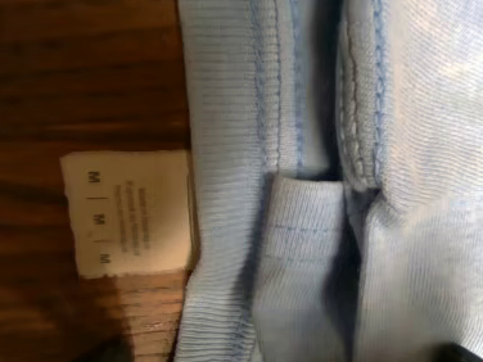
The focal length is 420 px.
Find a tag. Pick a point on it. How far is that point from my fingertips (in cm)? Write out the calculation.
Where the fingertips would meet: pixel (283, 360), depth ≈ 9.5 cm
Tag: pixel (126, 212), depth ≈ 8.5 cm
Forward = object depth − fingertip depth = 8.5 − 9.5 = -1.0 cm
Right of the fingertips ≈ -3.2 cm
Down from the fingertips ≈ -3.4 cm
Distance = √(forward² + right² + down²) = √((-1.0)² + (-3.2)² + (-3.4)²) = 4.8 cm
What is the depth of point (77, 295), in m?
0.089
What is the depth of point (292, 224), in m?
0.084
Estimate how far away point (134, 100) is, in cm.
7.8
